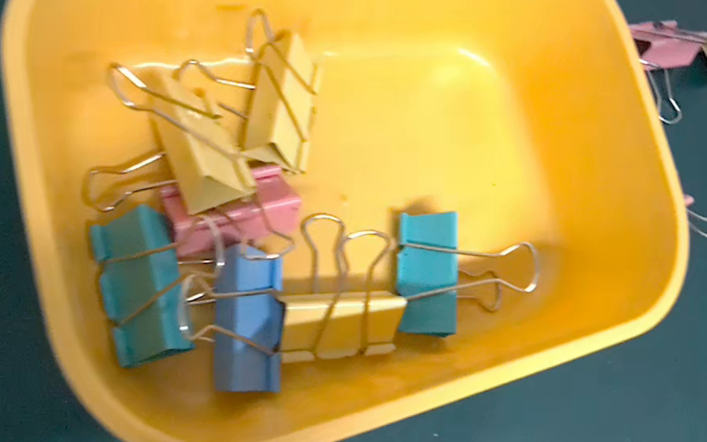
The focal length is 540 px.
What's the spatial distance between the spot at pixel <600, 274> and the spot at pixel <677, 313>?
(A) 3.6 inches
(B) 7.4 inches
A
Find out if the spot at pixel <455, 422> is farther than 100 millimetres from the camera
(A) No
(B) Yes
B
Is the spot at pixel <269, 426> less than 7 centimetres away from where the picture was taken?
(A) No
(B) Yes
A
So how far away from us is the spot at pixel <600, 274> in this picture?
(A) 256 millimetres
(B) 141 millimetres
A
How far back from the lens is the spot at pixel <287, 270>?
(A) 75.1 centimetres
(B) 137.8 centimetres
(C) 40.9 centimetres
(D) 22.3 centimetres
D
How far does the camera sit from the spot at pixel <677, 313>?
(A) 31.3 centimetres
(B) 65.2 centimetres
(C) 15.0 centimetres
A
